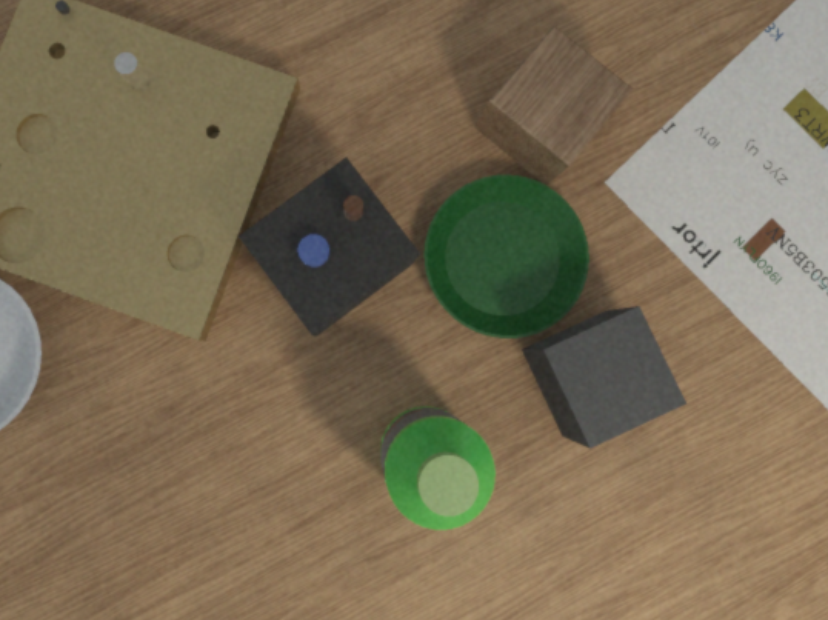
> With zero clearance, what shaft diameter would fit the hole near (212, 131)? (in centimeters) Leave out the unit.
0.9
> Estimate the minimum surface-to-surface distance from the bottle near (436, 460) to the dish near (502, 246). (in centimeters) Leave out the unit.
5.4
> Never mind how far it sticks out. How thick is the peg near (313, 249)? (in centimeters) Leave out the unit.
1.8
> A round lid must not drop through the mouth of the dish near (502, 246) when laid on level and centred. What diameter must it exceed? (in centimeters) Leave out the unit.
10.3
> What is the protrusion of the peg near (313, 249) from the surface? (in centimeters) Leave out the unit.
0.9
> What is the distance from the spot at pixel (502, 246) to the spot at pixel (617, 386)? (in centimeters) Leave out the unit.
12.1
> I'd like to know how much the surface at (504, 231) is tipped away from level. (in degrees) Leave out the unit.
0
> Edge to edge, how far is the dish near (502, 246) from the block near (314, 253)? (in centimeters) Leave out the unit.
0.7
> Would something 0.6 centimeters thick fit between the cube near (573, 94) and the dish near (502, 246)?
No
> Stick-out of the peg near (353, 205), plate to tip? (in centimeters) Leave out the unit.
2.1
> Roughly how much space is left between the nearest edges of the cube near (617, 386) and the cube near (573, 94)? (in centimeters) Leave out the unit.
9.3
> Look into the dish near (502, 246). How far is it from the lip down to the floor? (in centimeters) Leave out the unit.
1.5
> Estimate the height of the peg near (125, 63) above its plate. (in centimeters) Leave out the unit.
3.3
